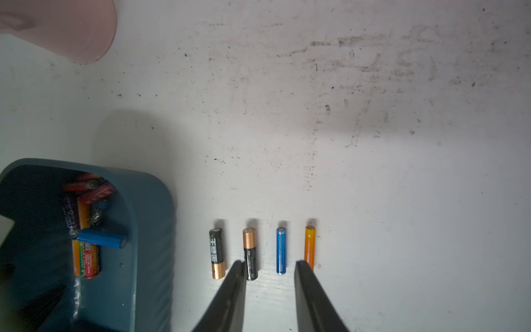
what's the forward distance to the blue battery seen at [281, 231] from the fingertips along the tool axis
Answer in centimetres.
It's 8.0 cm.
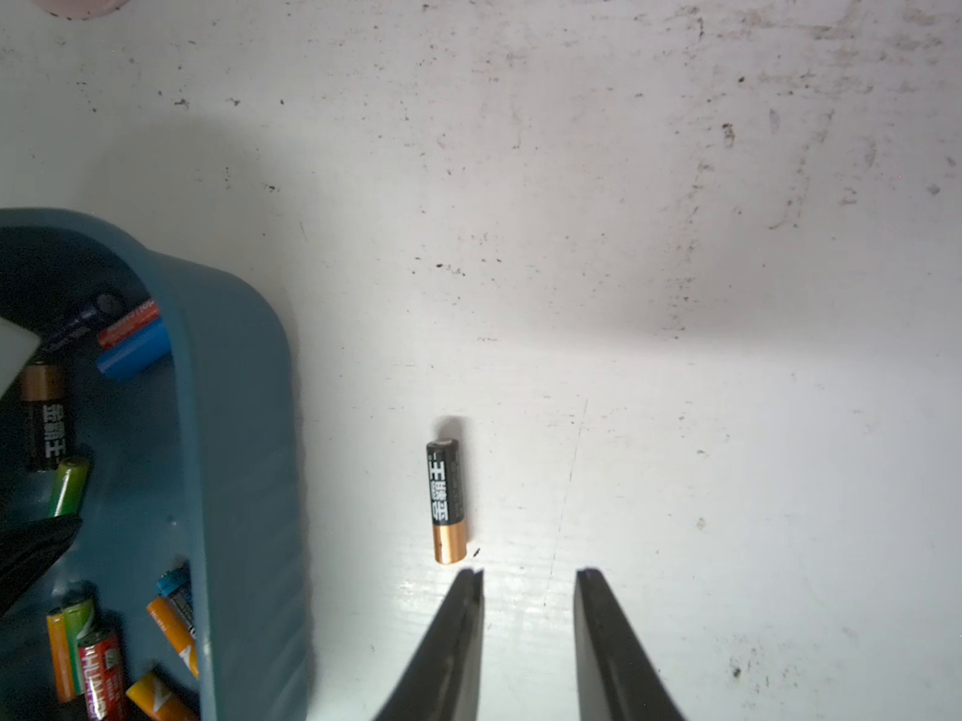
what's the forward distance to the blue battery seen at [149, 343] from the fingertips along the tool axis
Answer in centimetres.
It's 10.1 cm.
